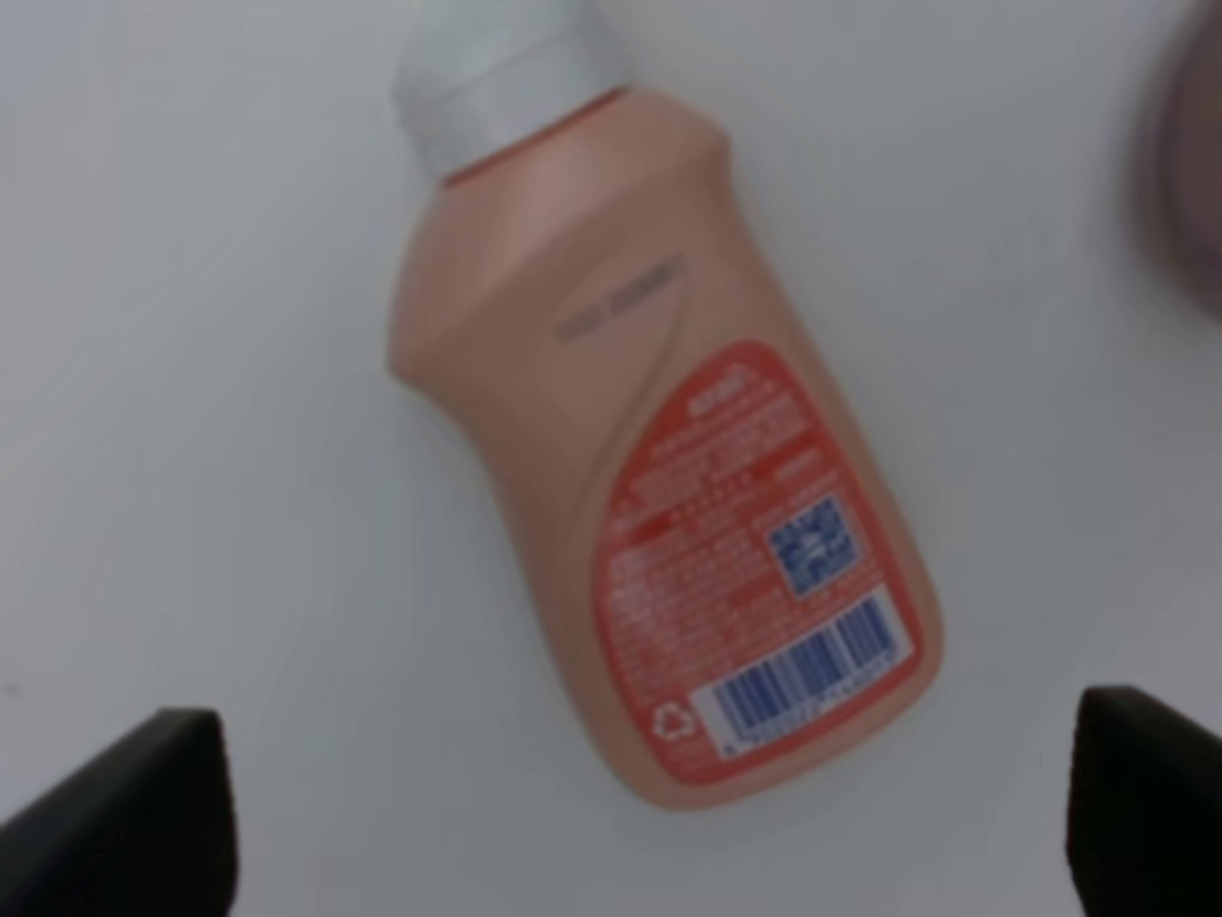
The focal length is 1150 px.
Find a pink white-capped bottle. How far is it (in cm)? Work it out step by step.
Location: (667, 514)
Opposite edges: (480, 452), (789, 308)
Size in pixels = sqrt((789 - 480)^2 + (452 - 308)^2) = 341 px
True size: about 4.6 cm
Distance from the camera = focal length * true size / size in pixels = 1150 * 4.6 / 341 = 15.5 cm
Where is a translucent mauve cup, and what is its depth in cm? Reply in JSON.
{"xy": [1192, 174], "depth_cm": 17.7}
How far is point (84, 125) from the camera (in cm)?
15.7
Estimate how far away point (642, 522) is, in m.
0.149
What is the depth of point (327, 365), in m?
0.173
